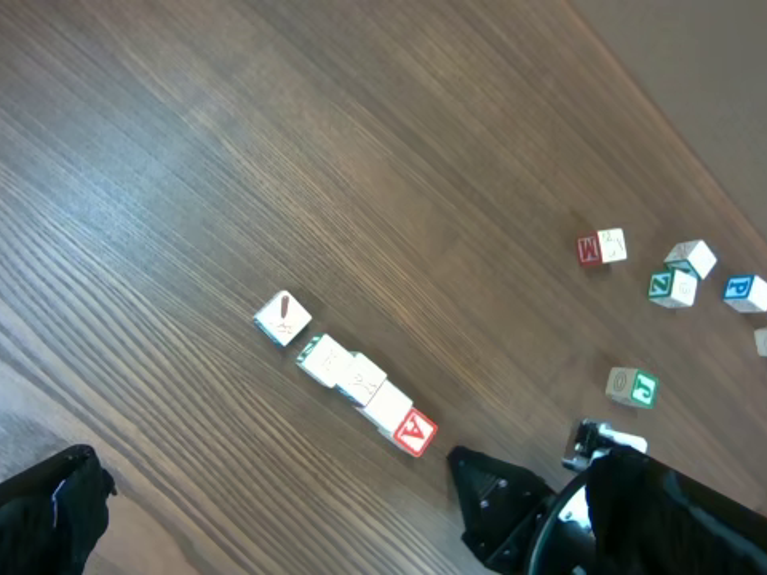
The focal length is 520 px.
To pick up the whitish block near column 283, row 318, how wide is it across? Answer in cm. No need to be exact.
approx. 3 cm
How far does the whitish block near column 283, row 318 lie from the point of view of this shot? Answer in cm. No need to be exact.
approx. 38 cm
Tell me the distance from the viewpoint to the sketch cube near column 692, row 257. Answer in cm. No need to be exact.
approx. 52 cm
